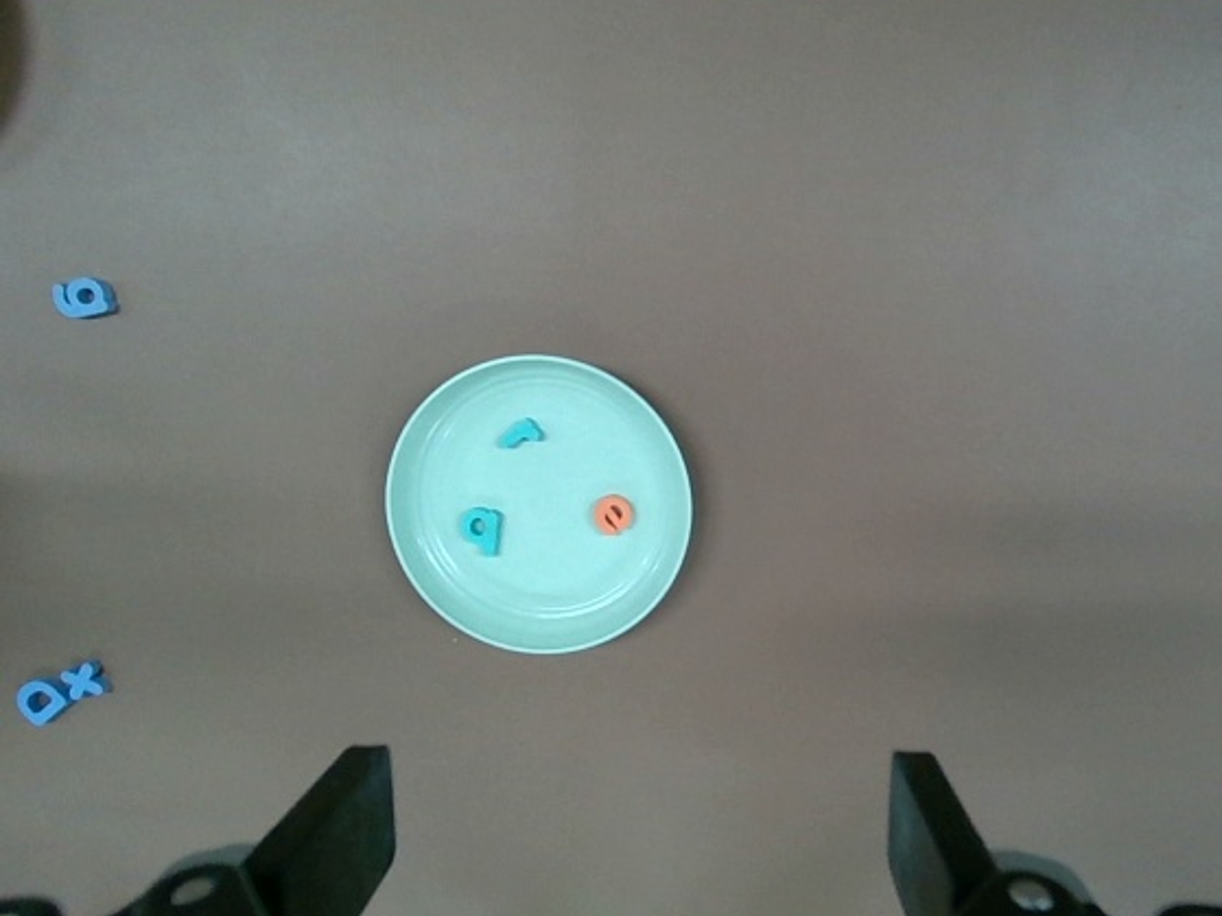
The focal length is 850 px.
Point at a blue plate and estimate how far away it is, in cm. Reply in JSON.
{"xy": [565, 580], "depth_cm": 57.9}
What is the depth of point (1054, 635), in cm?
59.0
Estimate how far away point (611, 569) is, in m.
0.576
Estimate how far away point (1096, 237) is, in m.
0.539
